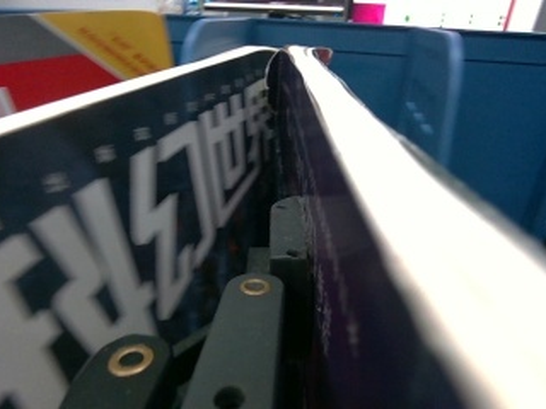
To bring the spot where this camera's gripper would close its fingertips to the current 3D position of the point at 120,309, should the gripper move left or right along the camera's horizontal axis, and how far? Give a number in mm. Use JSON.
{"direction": "left", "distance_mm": 47}

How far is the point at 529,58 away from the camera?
0.571 ft

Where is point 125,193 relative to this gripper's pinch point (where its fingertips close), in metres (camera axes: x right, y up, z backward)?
(-0.045, 0.009, 0.029)

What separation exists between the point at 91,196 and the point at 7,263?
0.019m

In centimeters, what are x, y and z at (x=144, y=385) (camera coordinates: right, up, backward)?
(-1.9, -2.7, -5.6)

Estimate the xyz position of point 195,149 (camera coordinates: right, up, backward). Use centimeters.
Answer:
(-2.3, 1.7, -11.3)

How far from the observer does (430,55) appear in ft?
0.446

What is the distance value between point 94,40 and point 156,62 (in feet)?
0.086

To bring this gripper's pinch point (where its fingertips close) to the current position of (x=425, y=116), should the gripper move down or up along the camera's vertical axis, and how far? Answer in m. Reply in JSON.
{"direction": "up", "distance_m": 0.039}

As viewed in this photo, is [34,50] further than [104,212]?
Yes

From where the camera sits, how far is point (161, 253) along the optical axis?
0.326ft

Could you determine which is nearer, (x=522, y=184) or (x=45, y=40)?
(x=45, y=40)

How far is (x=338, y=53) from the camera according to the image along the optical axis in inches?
7.30

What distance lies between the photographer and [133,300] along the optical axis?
0.293ft

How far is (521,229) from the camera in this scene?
7.99 inches

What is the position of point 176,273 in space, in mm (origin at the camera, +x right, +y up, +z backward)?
(-28, -20, -108)

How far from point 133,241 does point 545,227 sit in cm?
20.2

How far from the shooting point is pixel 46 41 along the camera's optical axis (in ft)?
0.476

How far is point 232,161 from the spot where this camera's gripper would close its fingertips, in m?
0.048

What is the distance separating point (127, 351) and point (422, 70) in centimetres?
14.4

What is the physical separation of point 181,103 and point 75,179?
0.140 ft

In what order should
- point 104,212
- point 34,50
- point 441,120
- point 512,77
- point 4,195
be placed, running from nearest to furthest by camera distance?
point 4,195
point 104,212
point 441,120
point 34,50
point 512,77

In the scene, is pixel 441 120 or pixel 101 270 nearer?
pixel 101 270

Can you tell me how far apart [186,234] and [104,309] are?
0.122ft

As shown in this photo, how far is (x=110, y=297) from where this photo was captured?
0.265 feet

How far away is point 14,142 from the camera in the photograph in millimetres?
54

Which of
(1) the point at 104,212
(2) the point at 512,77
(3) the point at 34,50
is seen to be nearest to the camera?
(1) the point at 104,212
